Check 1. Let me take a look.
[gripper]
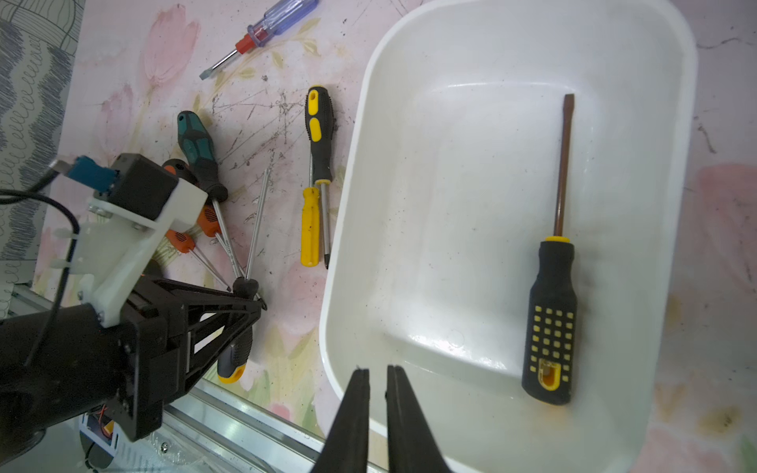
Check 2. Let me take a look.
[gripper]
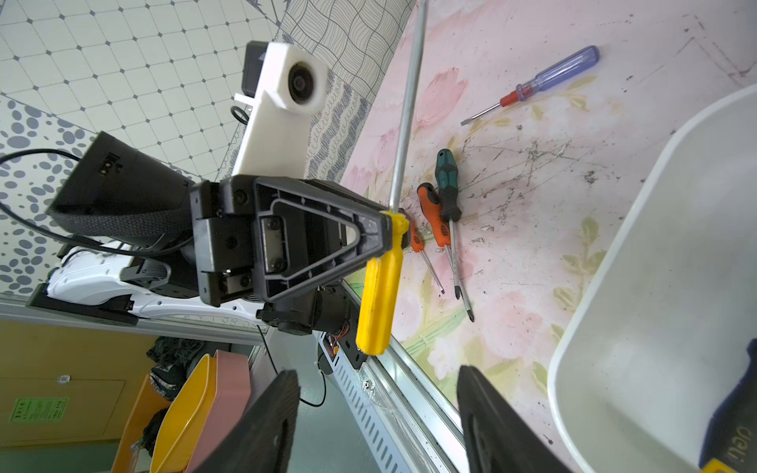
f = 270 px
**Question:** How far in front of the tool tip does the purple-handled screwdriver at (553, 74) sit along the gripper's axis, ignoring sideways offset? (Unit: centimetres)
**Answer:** Approx. 30 cm

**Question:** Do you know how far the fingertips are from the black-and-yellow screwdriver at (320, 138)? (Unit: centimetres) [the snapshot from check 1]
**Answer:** Approx. 20 cm

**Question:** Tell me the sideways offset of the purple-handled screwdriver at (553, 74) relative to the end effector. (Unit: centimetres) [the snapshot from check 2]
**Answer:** 21 cm right

